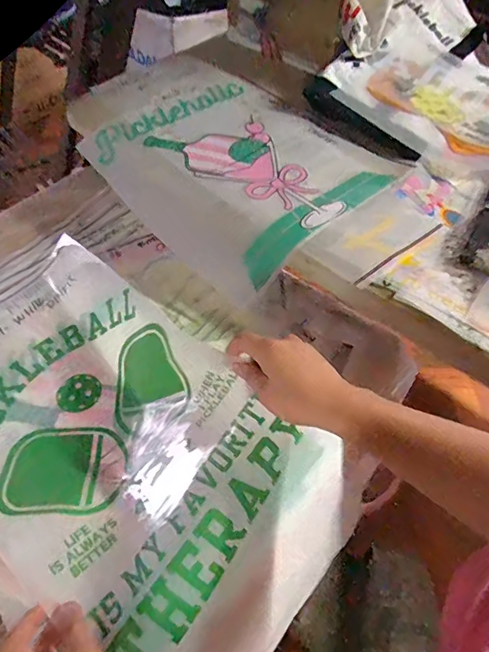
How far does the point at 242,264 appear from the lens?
584mm

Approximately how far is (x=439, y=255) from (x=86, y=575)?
0.507 metres

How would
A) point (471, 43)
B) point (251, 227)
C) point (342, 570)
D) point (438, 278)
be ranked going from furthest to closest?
point (342, 570), point (471, 43), point (251, 227), point (438, 278)

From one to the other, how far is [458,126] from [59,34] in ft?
2.478

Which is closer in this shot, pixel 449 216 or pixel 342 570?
pixel 449 216

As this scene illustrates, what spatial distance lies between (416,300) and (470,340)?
68 mm

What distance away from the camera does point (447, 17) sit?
2.774 feet

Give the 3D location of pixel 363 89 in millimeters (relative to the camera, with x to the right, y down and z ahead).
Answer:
(193, -383, 733)

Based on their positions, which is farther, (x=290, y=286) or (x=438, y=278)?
(x=290, y=286)

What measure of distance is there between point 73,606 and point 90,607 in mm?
19

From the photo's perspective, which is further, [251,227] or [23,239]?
[23,239]

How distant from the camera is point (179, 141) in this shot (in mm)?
688

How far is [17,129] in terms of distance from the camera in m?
1.244

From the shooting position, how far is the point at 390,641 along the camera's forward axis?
0.949 metres

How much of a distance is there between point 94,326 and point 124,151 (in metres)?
0.270

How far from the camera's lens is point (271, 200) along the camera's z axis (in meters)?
0.597

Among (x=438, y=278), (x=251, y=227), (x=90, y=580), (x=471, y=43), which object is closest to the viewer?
(x=90, y=580)

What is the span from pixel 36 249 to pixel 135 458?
388 millimetres

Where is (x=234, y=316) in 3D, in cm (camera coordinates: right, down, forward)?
(-1.4, -1.2, 59.4)

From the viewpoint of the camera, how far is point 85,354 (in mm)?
565

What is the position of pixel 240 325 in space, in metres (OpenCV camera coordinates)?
(-0.005, -0.001, 0.590)

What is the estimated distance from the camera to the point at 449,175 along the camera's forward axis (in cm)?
64.7

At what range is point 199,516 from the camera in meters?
0.404
